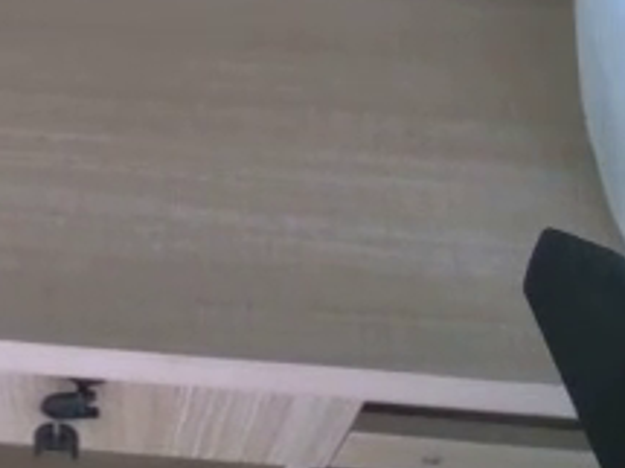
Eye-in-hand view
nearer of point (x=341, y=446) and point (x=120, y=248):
Point (x=120, y=248)
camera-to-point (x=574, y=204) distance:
536mm
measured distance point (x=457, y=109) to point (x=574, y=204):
79mm
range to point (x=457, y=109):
562mm
